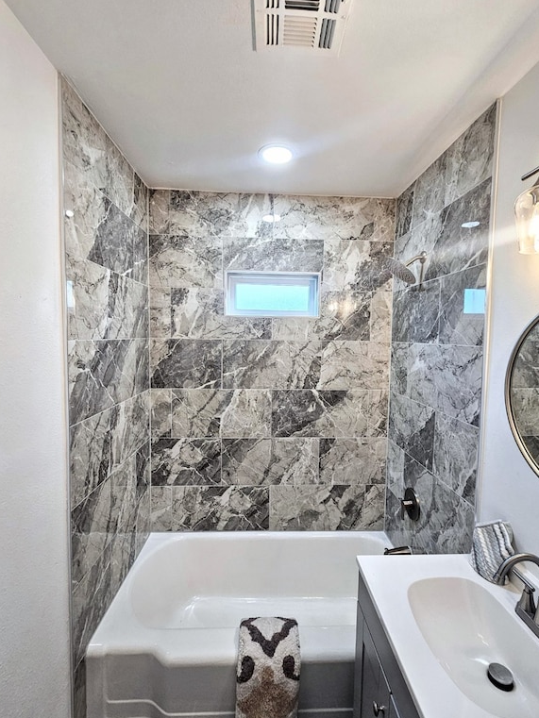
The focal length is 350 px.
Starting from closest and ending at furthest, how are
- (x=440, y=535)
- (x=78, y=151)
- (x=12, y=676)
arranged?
(x=12, y=676), (x=78, y=151), (x=440, y=535)

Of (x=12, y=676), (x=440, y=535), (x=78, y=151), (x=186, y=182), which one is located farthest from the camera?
(x=186, y=182)

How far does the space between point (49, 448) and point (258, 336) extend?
1319 millimetres

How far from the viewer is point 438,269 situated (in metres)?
1.69

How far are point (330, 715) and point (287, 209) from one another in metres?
2.57

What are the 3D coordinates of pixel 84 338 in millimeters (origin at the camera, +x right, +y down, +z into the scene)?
(-747, -86, 1443)

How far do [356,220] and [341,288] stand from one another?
445 millimetres

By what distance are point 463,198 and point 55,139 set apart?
5.25ft

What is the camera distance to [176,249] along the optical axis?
221 cm

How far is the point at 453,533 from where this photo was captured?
1515 mm

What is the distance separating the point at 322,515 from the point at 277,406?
0.80m

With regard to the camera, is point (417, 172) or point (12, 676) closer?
point (12, 676)

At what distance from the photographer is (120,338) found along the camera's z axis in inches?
70.3

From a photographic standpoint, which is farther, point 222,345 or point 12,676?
point 222,345

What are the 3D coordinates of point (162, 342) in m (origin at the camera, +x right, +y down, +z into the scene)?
(-0.67, -0.10, 2.25)

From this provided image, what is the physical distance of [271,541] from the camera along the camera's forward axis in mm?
2289

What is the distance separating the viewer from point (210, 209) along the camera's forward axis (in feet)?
7.23

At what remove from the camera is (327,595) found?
2255mm

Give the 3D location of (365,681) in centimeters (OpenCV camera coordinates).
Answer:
(34, 114, 125)

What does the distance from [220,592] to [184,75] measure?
267 centimetres

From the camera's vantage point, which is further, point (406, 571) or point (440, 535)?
point (440, 535)

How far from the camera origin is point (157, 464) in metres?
2.29

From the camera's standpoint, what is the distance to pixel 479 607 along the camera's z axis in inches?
45.4
